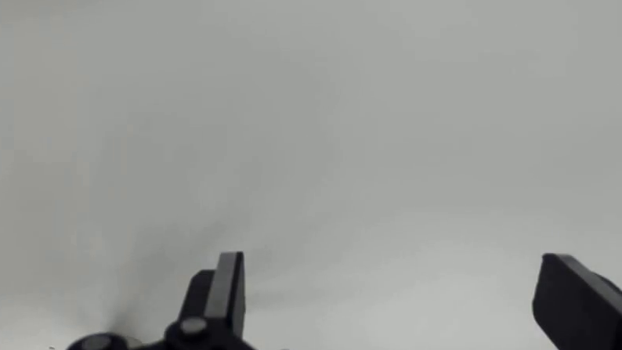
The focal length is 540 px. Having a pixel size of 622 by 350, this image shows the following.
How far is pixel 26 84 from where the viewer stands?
1.544ft

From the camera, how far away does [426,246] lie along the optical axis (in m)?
0.491

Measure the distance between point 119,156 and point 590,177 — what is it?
405 millimetres

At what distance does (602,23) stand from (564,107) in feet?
0.207

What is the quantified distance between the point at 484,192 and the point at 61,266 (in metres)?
0.429

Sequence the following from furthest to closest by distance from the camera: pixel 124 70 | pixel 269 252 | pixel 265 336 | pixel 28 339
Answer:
pixel 28 339, pixel 265 336, pixel 269 252, pixel 124 70

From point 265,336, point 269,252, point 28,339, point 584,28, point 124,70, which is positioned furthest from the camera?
point 28,339

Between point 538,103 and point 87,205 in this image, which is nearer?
point 538,103

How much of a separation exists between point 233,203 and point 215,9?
0.566 ft

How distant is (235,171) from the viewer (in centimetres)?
48.2

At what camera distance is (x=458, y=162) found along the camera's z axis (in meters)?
0.455

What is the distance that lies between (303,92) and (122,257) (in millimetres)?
259

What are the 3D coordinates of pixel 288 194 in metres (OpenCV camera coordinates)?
(-0.021, 0.018, 0.486)

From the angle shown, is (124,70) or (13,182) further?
(13,182)

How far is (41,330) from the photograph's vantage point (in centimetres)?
59.6

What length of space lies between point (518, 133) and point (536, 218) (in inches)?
3.16

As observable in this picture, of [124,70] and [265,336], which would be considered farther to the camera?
[265,336]

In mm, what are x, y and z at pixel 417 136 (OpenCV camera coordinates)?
(87, -31, 450)

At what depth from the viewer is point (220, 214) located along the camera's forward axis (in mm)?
502

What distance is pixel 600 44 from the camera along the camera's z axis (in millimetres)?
406

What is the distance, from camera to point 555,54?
412 mm

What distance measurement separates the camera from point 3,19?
17.66 inches

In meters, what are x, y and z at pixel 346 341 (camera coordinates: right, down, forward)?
(0.037, 0.173, 0.549)
